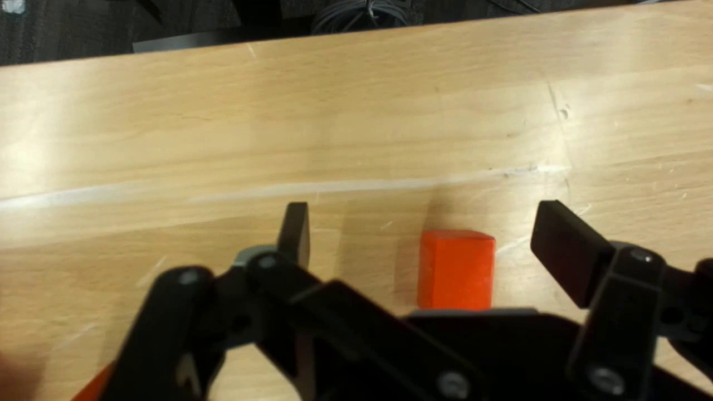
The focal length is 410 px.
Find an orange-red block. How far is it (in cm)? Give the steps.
Location: (457, 269)
Opposite edges: (419, 268), (493, 271)
Span in pixels = √((493 - 419)² + (271 - 268)²) = 74 px
Actual span ≈ 3.2 cm
Depth = focal length · actual span / span in pixels = 410 · 3.2 / 74 = 17.7 cm
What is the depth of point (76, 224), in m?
0.17
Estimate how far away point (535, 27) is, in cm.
19.0
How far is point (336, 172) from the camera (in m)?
0.19
